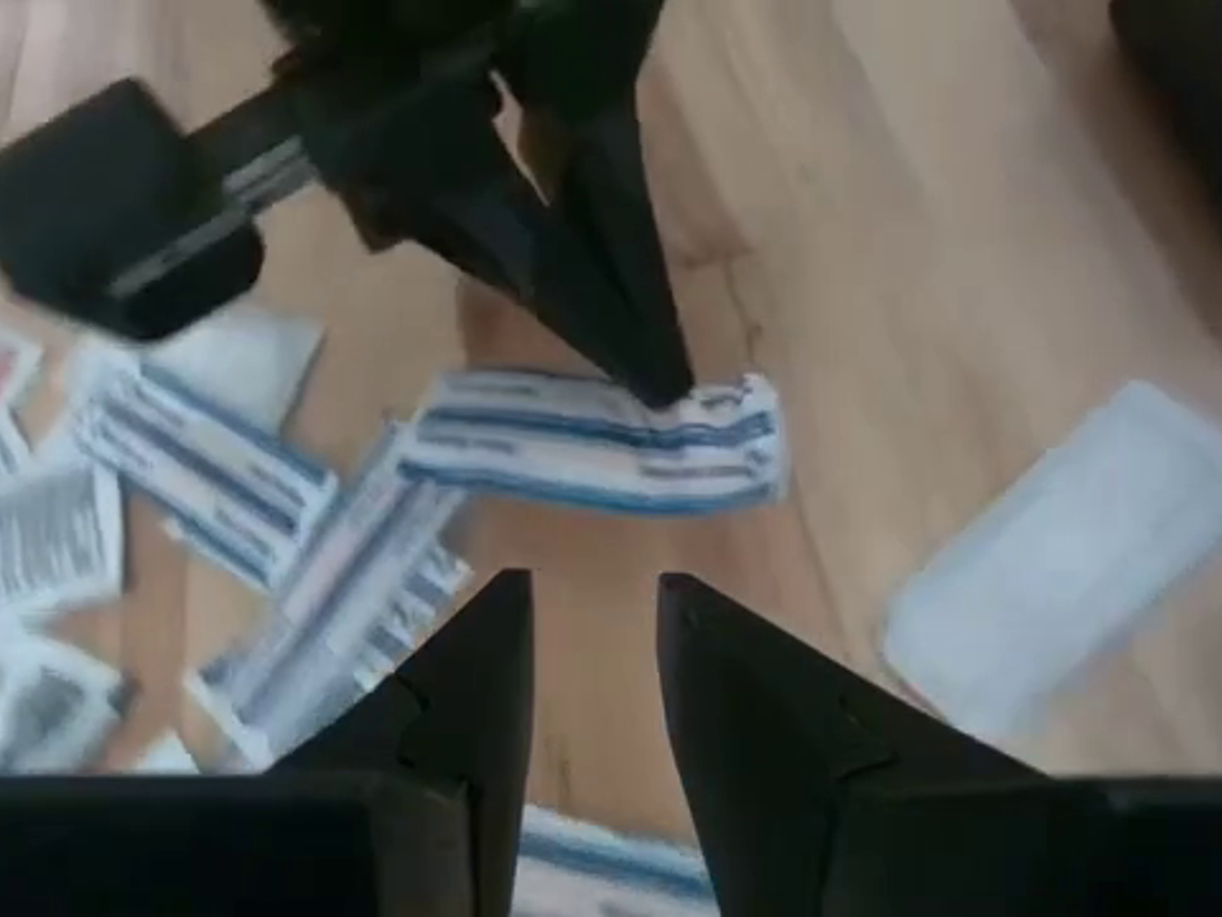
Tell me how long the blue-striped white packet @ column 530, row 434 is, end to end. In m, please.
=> 0.085
